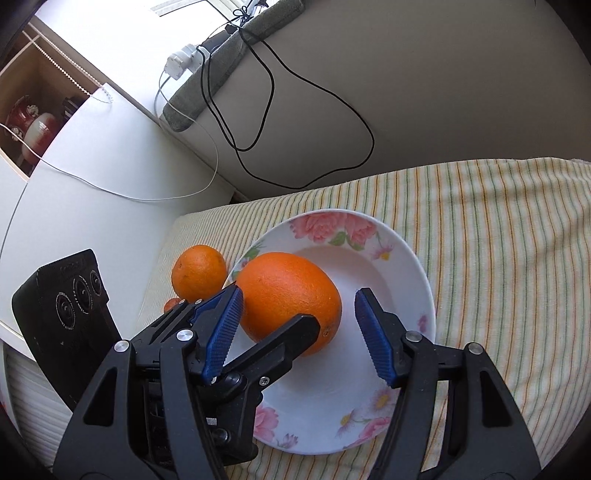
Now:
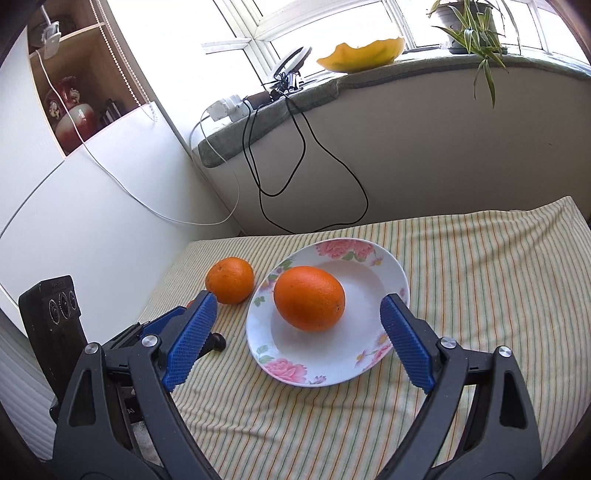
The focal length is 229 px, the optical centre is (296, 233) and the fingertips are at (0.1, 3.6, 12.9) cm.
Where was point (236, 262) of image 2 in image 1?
[199, 254]
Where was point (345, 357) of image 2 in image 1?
[327, 412]
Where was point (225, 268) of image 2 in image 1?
[185, 265]
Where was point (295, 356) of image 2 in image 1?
[267, 394]
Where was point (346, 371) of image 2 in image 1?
[322, 437]
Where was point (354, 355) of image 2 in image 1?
[337, 414]
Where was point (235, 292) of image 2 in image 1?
[201, 295]
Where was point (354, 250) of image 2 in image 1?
[346, 230]
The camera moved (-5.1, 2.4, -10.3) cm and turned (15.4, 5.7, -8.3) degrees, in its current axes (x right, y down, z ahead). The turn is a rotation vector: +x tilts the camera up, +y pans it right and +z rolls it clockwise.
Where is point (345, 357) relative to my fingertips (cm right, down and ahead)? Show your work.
In image 1: (327, 412)
Lens distortion: too large to triangulate
Estimated depth ≈ 17.8 cm
Right of the camera ≈ 4.4 cm
Down from the camera ≈ 11.1 cm
From the fingertips = (right, down, depth) - fingertips = (4.4, 11.1, 17.8) - (0.1, 3.6, 12.9) = (4.3, 7.5, 4.9) cm
Between the fingers? no
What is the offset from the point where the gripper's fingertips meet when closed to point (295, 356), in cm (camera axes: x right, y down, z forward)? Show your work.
In image 1: (267, 394)
Lens distortion: too large to triangulate
Estimated depth ≈ 20.1 cm
Right of the camera ≈ -0.1 cm
Down from the camera ≈ 12.1 cm
From the fingertips = (right, down, depth) - fingertips = (-0.1, 12.1, 20.1) - (0.1, 3.6, 12.9) = (-0.2, 8.5, 7.2) cm
Between the fingers? no
